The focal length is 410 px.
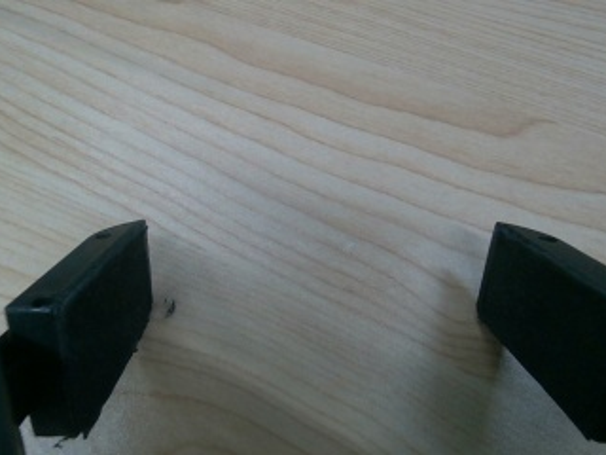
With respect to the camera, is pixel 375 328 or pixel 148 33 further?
pixel 148 33

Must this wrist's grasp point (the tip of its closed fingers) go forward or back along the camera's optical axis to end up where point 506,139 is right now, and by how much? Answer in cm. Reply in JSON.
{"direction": "forward", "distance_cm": 1.9}

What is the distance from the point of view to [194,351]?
0.098 meters

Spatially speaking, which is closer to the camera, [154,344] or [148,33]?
[154,344]

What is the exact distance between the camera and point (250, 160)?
0.404 feet

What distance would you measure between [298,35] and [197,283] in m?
0.097

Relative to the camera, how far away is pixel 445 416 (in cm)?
9.6

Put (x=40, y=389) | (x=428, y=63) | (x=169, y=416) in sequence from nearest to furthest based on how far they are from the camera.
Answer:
(x=40, y=389)
(x=169, y=416)
(x=428, y=63)

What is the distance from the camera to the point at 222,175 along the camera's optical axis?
0.120 meters

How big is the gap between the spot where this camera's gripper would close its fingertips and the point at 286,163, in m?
0.028

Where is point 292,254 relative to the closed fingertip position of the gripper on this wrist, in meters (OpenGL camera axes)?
(-0.004, -0.001, 0.002)

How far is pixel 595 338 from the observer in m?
0.066

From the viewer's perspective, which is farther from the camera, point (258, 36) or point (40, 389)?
point (258, 36)

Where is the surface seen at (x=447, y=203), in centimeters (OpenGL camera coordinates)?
(4.1, 0.7, -12.0)

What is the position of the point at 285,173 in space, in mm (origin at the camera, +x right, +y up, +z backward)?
(-6, 16, -122)

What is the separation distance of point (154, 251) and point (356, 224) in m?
0.056

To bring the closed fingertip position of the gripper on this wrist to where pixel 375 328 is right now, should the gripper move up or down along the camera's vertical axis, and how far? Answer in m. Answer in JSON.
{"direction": "down", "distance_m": 0.019}

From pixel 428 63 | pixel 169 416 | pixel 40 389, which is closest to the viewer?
pixel 40 389

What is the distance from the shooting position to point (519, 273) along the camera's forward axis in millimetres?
82

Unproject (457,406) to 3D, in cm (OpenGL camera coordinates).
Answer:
(3.5, -4.1, -9.7)

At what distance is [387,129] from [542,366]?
7.9 cm

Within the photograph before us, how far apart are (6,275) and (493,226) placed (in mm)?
132

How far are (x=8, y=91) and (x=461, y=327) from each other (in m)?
0.157

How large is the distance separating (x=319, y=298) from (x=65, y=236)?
0.234 feet

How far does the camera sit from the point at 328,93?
0.136m

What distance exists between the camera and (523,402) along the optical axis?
0.098 m

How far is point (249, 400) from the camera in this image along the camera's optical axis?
9.4cm
